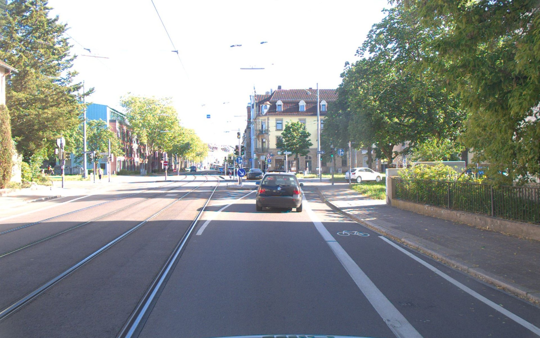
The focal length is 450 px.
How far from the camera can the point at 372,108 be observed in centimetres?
2400

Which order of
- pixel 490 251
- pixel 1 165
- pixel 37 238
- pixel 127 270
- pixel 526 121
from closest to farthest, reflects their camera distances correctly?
pixel 127 270
pixel 490 251
pixel 526 121
pixel 37 238
pixel 1 165

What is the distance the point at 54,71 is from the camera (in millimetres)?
34257

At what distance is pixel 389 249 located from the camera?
8.95 metres

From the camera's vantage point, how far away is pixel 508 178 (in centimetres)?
1081

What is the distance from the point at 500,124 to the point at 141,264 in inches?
317

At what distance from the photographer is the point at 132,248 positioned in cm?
874

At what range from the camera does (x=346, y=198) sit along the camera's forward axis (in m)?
22.4

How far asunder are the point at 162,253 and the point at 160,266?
3.61 ft

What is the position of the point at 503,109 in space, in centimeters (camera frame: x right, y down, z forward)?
(430, -101, 854)

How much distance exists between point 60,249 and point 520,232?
9.48 m

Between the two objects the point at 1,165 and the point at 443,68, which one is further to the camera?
the point at 1,165

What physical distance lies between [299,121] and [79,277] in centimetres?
7261

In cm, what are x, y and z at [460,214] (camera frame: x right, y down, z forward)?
(502, 123, 1223)

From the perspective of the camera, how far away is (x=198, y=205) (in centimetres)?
1847

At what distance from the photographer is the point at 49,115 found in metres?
32.7

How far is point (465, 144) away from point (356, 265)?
6.15 meters

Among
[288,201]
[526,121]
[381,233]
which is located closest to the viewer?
[526,121]

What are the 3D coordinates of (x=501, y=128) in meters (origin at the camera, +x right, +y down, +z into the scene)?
(5.03, -0.80, 10.08)

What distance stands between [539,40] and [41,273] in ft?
28.0

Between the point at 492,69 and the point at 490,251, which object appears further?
the point at 490,251

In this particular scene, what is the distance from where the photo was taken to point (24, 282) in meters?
6.16
